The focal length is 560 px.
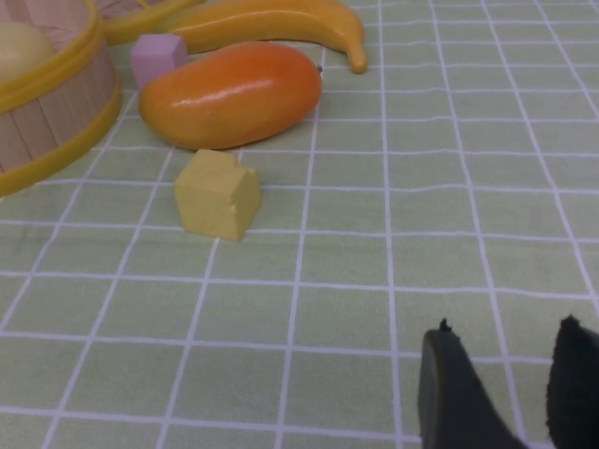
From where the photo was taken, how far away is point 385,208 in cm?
33.4

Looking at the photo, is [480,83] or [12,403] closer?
[12,403]

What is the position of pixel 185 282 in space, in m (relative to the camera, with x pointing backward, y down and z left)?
(-0.298, 0.031, 0.061)

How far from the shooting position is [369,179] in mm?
355

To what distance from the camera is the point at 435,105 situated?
415 mm

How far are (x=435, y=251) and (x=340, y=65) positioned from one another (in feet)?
0.718

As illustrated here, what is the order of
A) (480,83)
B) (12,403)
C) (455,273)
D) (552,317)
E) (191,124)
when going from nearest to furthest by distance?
(12,403) < (552,317) < (455,273) < (191,124) < (480,83)

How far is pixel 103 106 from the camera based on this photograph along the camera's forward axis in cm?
40.4

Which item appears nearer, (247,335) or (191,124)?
(247,335)

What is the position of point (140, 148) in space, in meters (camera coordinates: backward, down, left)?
(-0.393, -0.053, 0.111)

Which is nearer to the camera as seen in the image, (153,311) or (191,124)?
(153,311)

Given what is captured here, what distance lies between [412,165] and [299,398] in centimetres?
17.8

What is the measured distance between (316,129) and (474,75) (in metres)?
0.138

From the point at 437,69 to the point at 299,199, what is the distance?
18.7 cm

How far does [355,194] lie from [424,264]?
67 millimetres

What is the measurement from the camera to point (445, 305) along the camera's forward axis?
0.919ft

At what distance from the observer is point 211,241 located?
320 mm

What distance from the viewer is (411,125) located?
397 millimetres

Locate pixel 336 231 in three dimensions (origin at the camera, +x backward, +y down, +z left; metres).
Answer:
(-0.322, 0.004, -0.021)

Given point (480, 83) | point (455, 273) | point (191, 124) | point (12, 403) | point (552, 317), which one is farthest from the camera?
point (480, 83)

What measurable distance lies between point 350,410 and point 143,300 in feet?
0.394

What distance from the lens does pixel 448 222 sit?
1.060 feet

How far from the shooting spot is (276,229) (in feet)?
1.067
